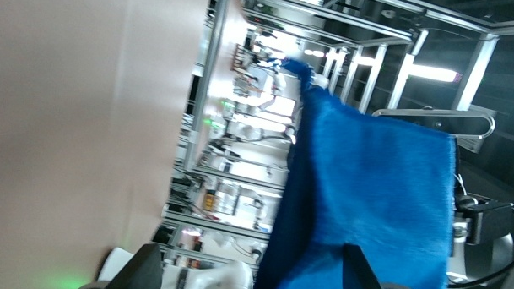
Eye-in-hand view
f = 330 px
Input: Operator question: is the towel at (370, 182) on the right of the gripper?
Output: Yep
Input: Estimate the camera's range to the towel at (370, 182). I need it in inches.
Output: About 7 in
